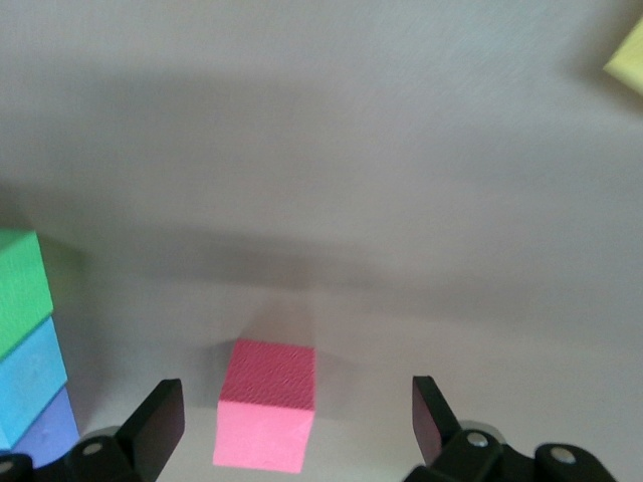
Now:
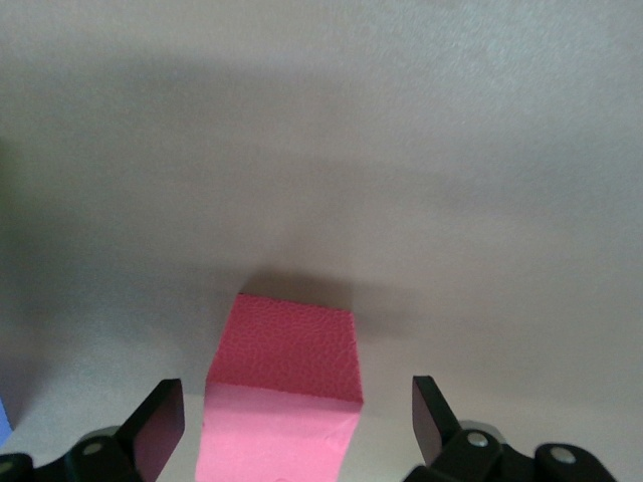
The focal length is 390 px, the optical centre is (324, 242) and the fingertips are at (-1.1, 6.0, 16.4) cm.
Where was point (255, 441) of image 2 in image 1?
[250, 437]
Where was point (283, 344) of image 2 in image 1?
[267, 374]
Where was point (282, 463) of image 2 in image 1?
[268, 450]
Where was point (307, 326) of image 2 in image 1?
[283, 361]
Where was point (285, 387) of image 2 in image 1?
[267, 402]
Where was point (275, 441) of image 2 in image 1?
[262, 436]
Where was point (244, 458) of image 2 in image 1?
[243, 448]
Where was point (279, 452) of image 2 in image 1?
[265, 443]
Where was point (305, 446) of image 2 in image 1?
[282, 439]
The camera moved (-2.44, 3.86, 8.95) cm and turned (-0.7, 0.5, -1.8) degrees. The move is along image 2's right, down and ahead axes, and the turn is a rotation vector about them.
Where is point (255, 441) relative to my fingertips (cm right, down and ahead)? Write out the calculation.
Match in image 1: (250, 437)
Lens distortion: small
With the camera's turn undone = (250, 437) rotated by (0.7, -0.5, 1.8) degrees = (241, 429)
Parallax in x = 241 − 255 = -14 px
Pixels from centre = 241 − 324 = -83 px
Depth = (focal length × move right − pixels from centre × move ahead) ÷ parallax = (390 × (-2.44) − (-83) × 8.95) ÷ (-14) = (-951.6 − (-742.85)) ÷ (-14) = -208.75 ÷ (-14) = 14.9 cm
Right of the camera = (x − centre x) × depth ÷ focal length = (255 − 324) × 14.9 ÷ 390 = -2.6 cm
Down from the camera = (y − centre y) × depth ÷ focal length = (441 − 242) × 14.9 ÷ 390 = 7.6 cm
Offset = (right, down, depth) − fingertips = (-2.6, 7.6, 14.9) − (-1.1, 6.0, 16.4) = (-1.5, 1.6, -1.5) cm
Between the fingers? maybe
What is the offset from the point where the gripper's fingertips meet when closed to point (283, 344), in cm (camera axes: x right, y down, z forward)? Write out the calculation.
Match in image 1: (267, 374)
Lens distortion: small
With the camera's turn undone = (267, 374) rotated by (0.7, -0.5, 1.8) degrees = (260, 367)
Parallax in x = 260 − 283 = -23 px
Pixels from centre = 260 − 324 = -64 px
Depth = (focal length × move right − pixels from centre × move ahead) ÷ parallax = (390 × (-2.44) − (-64) × 8.95) ÷ (-23) = (-951.6 − (-572.8)) ÷ (-23) = -378.8 ÷ (-23) = 16.5 cm
Right of the camera = (x − centre x) × depth ÷ focal length = (283 − 324) × 16.5 ÷ 390 = -1.7 cm
Down from the camera = (y − centre y) × depth ÷ focal length = (344 − 242) × 16.5 ÷ 390 = 4.3 cm
Offset = (right, down, depth) − fingertips = (-1.7, 4.3, 16.5) − (-1.1, 6.0, 16.4) = (-0.6, -1.7, 0.1) cm
Between the fingers? maybe
